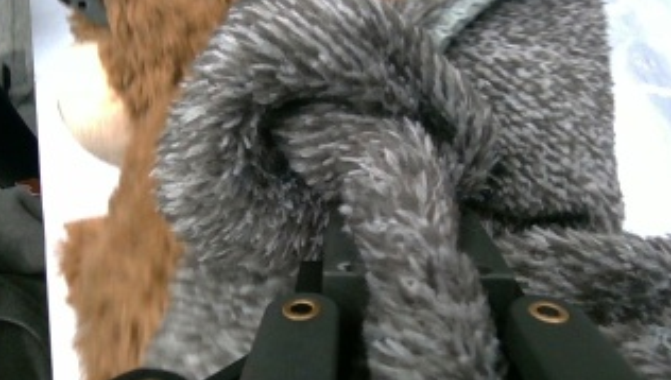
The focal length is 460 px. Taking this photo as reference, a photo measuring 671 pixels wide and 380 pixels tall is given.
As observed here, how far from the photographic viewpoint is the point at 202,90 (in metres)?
0.088

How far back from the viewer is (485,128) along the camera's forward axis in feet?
0.301

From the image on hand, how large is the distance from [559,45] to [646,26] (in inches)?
8.18

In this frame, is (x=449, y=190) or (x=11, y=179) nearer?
(x=449, y=190)

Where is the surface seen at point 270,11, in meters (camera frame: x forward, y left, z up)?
(0.085, 0.012, 0.032)

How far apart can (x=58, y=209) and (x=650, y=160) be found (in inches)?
12.62

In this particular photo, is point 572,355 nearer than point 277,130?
Yes

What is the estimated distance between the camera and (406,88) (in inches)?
3.48

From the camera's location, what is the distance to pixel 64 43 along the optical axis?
33.0 centimetres

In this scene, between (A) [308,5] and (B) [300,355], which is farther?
(A) [308,5]

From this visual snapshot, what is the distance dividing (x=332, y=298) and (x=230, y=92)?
0.041m

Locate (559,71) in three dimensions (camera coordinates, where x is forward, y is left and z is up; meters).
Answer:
(0.113, -0.056, 0.030)

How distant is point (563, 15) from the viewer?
0.408 ft

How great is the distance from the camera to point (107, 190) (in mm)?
267

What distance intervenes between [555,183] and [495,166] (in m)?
0.014

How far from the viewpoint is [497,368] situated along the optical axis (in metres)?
0.067

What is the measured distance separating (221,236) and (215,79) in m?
0.031

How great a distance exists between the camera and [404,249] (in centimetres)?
7.5

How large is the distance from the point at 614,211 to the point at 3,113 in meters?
0.541

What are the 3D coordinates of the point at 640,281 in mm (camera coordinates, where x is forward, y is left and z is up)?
(91, -62, -19)

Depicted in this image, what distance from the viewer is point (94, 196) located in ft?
0.874

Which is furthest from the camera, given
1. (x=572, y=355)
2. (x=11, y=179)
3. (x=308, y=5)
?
(x=11, y=179)

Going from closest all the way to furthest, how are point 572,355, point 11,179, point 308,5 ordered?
point 572,355
point 308,5
point 11,179
